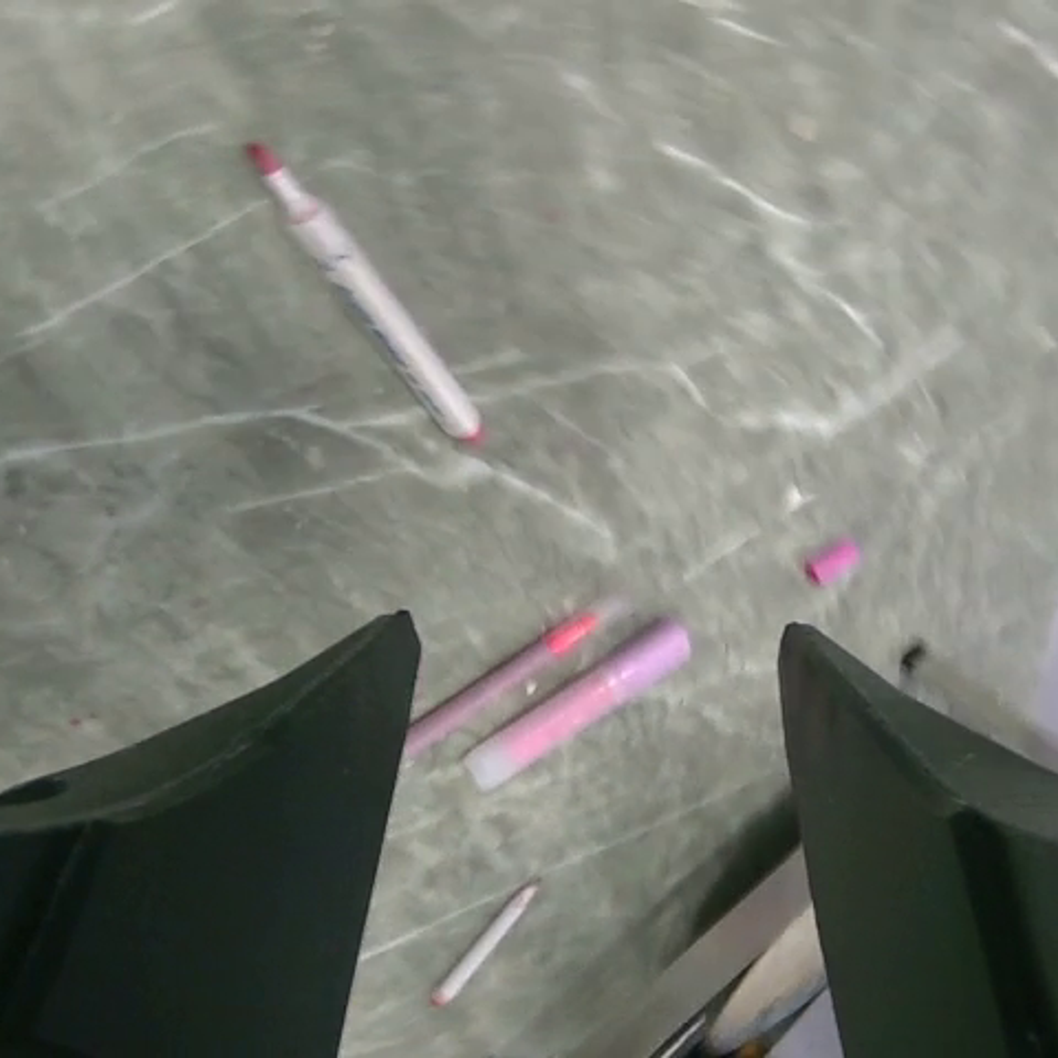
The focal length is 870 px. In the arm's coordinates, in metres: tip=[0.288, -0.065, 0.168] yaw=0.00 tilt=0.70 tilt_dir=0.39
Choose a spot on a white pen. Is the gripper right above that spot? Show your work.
White pen: pixel (314, 221)
Going straight down, the gripper lands at: (283, 339)
Error right in the picture ≈ 0.014 m
Error up in the picture ≈ 0.032 m
Picture right, in the arm's axes = (cos(yaw), sin(yaw)) = (cos(0.00), sin(0.00)) = (1.000, 0.000)
Picture up, in the arm's axes = (-sin(yaw), cos(yaw)) = (0.000, 1.000)
Move = error right · picture right + error up · picture up = 0.014 · (1.000, 0.000) + 0.032 · (0.000, 1.000) = (0.014, 0.032) m
Target = tip + move = (0.288, -0.065) + (0.014, 0.032) = (0.302, -0.033) m
Distance to move = √(0.014² + 0.032²) = 0.035 m
Lined up (within 0.02 m)? 0.035 ≥ 0.02, so no
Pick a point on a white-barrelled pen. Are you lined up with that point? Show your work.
White-barrelled pen: pixel (514, 909)
Going straight down, the gripper lands at: (283, 339)
Error right in the picture ≈ 0.042 m
Error up in the picture ≈ -0.333 m
Picture right, in the arm's axes = (cos(yaw), sin(yaw)) = (cos(0.00), sin(0.00)) = (1.000, 0.000)
Picture up, in the arm's axes = (-sin(yaw), cos(yaw)) = (0.000, 1.000)
Move = error right · picture right + error up · picture up = 0.042 · (1.000, 0.000) + (-0.333) · (0.000, 1.000) = (0.042, -0.333) m
Target = tip + move = (0.288, -0.065) + (0.042, -0.333) = (0.330, -0.398) m
Distance to move = √(0.042² + (-0.333)²) = 0.336 m
Lined up (within 0.02 m)? 0.336 ≥ 0.02, so no
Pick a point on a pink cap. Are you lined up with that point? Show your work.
Pink cap: pixel (838, 556)
Going straight down, the gripper lands at: (283, 339)
Error right in the picture ≈ 0.256 m
Error up in the picture ≈ -0.187 m
Picture right, in the arm's axes = (cos(yaw), sin(yaw)) = (cos(0.00), sin(0.00)) = (1.000, 0.000)
Picture up, in the arm's axes = (-sin(yaw), cos(yaw)) = (0.000, 1.000)
Move = error right · picture right + error up · picture up = 0.256 · (1.000, 0.000) + (-0.187) · (0.000, 1.000) = (0.256, -0.187) m
Target = tip + move = (0.288, -0.065) + (0.256, -0.187) = (0.544, -0.252) m
Distance to move = √(0.256² + (-0.187)²) = 0.317 m
Lined up (within 0.02 m)? 0.317 ≥ 0.02, so no
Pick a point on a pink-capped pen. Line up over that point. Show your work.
Pink-capped pen: pixel (558, 640)
Going straight down, the gripper lands at: (283, 339)
Error right in the picture ≈ 0.079 m
Error up in the picture ≈ -0.154 m
Picture right, in the arm's axes = (cos(yaw), sin(yaw)) = (cos(0.00), sin(0.00)) = (1.000, 0.000)
Picture up, in the arm's axes = (-sin(yaw), cos(yaw)) = (0.000, 1.000)
Move = error right · picture right + error up · picture up = 0.079 · (1.000, 0.000) + (-0.154) · (0.000, 1.000) = (0.079, -0.154) m
Target = tip + move = (0.288, -0.065) + (0.079, -0.154) = (0.367, -0.219) m
Distance to move = √(0.079² + (-0.154)²) = 0.173 m
Lined up to begin with (within 0.02 m)? 0.173 ≥ 0.02, so no
